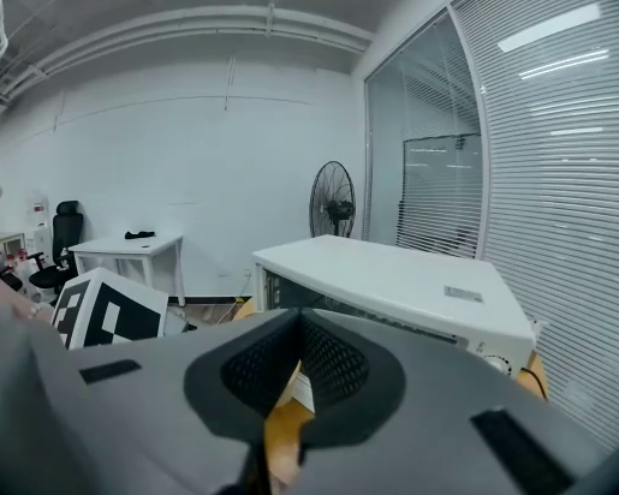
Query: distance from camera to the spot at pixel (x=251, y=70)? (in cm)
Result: Close to 126.5 cm.
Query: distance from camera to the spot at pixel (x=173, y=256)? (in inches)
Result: Around 60.9 in.
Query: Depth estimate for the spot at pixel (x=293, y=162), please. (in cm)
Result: It's roughly 163.2 cm from the lens.
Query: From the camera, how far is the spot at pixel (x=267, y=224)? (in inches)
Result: Depth: 68.1 in.
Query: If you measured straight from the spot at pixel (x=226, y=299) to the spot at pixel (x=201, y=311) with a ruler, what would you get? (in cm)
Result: ~28.7 cm
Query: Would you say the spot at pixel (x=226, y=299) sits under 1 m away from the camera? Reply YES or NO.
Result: NO
